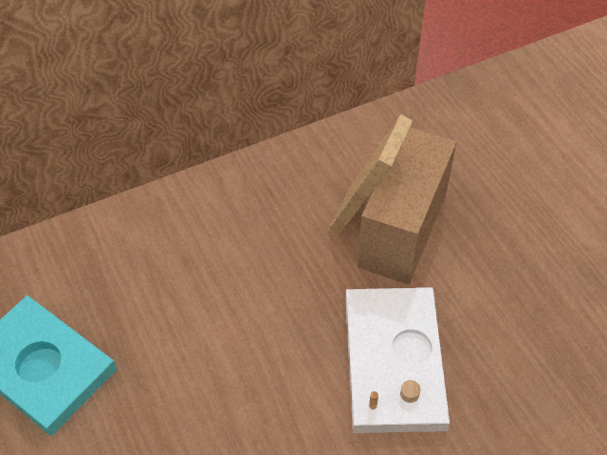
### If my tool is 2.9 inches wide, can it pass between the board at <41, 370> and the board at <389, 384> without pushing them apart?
yep

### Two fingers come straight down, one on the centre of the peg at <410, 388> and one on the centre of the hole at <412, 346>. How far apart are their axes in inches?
roughly 1.3 inches

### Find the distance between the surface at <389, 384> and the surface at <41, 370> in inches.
roughly 8.7 inches

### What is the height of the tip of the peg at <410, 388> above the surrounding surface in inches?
roughly 0.3 inches

